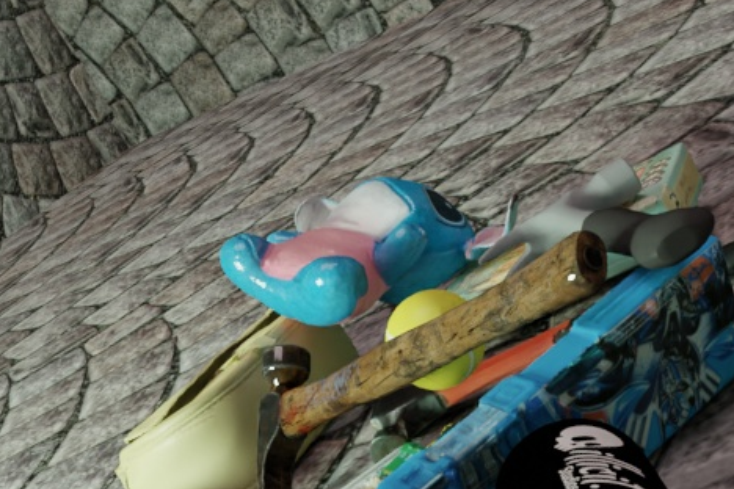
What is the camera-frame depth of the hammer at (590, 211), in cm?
85.9
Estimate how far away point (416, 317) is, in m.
0.904
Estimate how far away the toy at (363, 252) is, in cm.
108.3
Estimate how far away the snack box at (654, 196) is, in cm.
107.7
